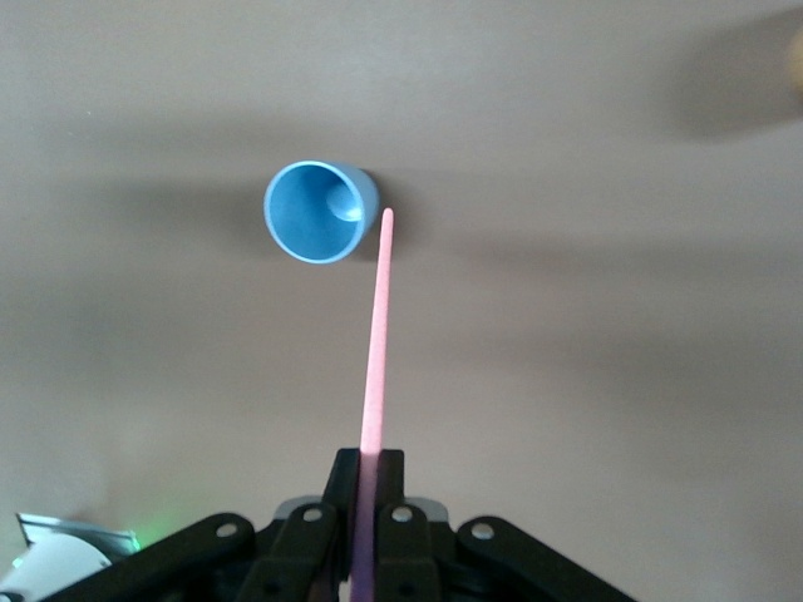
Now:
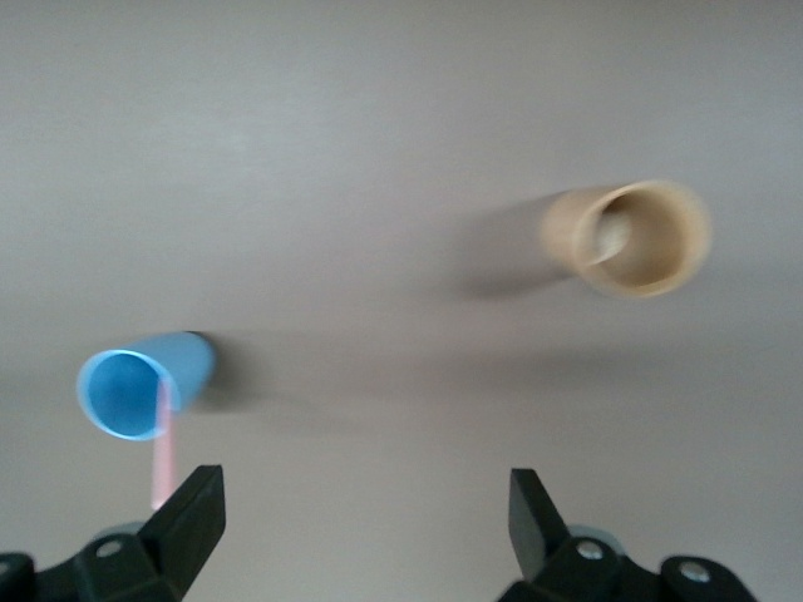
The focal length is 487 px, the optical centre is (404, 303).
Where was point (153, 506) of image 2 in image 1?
[303, 355]
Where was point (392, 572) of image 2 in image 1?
[541, 443]
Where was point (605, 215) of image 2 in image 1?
out of view
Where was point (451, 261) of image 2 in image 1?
[666, 90]
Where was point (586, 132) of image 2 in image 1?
out of view
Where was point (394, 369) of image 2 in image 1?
[578, 219]
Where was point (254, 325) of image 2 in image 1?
[426, 163]
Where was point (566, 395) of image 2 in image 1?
[779, 260]
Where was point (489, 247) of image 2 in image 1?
[719, 72]
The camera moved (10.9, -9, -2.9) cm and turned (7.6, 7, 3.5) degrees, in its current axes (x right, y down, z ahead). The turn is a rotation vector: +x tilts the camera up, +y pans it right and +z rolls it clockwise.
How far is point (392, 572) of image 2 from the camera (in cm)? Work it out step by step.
In image 1: (541, 443)
Lens distortion: small
Corrected for the turn = (541, 443) rotated by (-7.6, -7, -3.5) degrees = (494, 504)
Disparity in x = 494 - 392 = 102 px
Pixels from centre = 494 - 404 = 90 px
Depth = (focal length * move right - pixels from centre * move ahead) / disparity = (487 * 10.9 - 90 * (-2.9)) / 102 = (5308.3 - (-261)) / 102 = 5569.3 / 102 = 54.6 cm
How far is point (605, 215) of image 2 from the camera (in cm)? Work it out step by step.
In image 1: out of view, so can't triangulate
Depth by eye: about 43.6 cm
